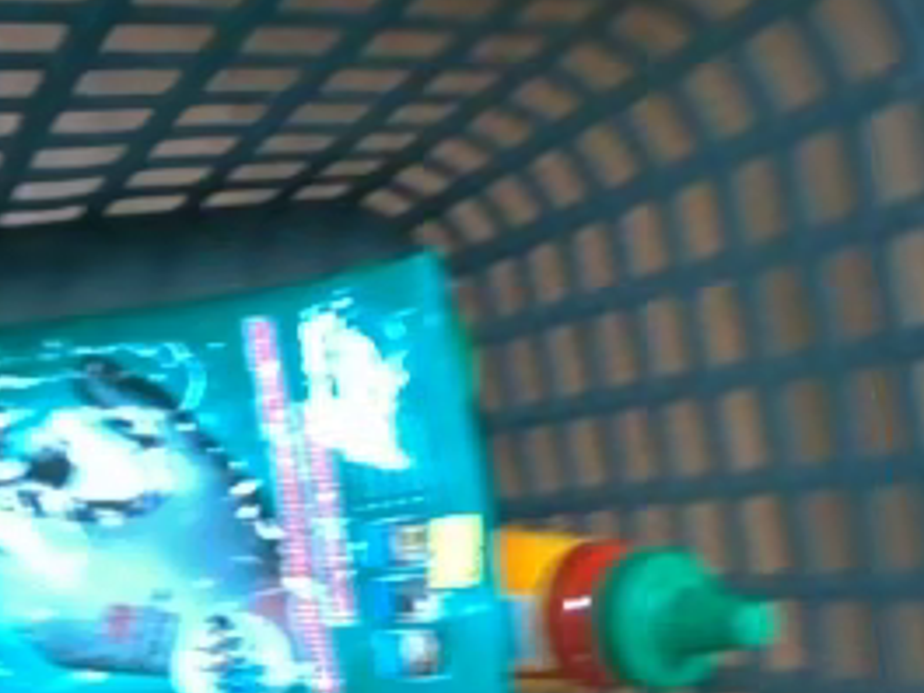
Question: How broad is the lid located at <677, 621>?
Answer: roughly 4.9 cm

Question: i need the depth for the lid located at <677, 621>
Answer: 31.5 cm or so.

